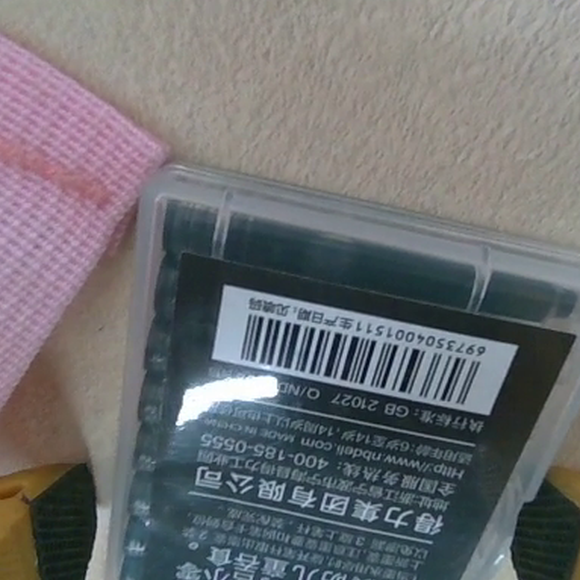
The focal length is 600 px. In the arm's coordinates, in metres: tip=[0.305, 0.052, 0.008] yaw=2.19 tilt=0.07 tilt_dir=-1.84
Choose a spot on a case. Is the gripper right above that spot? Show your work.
Case: pixel (358, 377)
Spot straight below the gripper: (303, 491)
Gap right in the picture ≈ 0.007 m
Gap up in the picture ≈ 0.031 m
Picture right, in the arm's axes = (cos(yaw), sin(yaw)) = (cos(2.19), sin(2.19)) = (-0.580, 0.814)
Picture up, in the arm's axes = (-sin(yaw), cos(yaw)) = (-0.814, -0.580)
Move = gap right × picture right + gap up × picture up = 0.007 × (-0.580, 0.814) + 0.031 × (-0.814, -0.580) = (-0.029, -0.012) m
Goal = tip + move = (0.305, 0.052) + (-0.029, -0.012) = (0.276, 0.040) m
Distance to move = √((-0.029)² + (-0.012)²) = 0.031 m
Lined up (within 0.02 m)? 0.031 ≥ 0.02, so no
